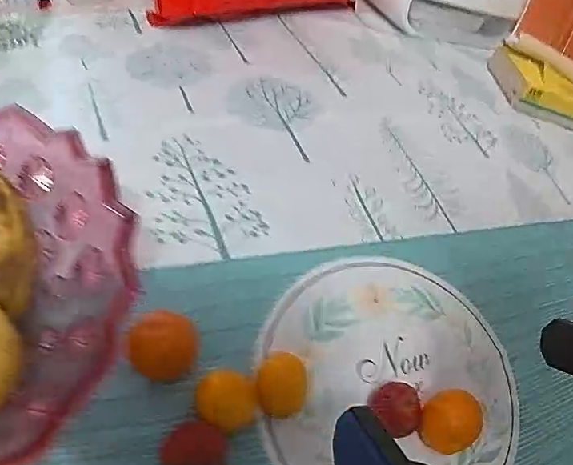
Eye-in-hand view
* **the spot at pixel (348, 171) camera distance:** 0.426 m
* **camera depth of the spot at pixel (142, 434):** 0.246 m
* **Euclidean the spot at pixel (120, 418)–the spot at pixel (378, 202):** 0.267 m
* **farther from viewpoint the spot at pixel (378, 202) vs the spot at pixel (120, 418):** the spot at pixel (378, 202)
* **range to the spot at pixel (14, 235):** 0.251 m
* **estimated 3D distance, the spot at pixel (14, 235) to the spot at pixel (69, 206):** 0.038 m
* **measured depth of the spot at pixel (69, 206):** 0.275 m
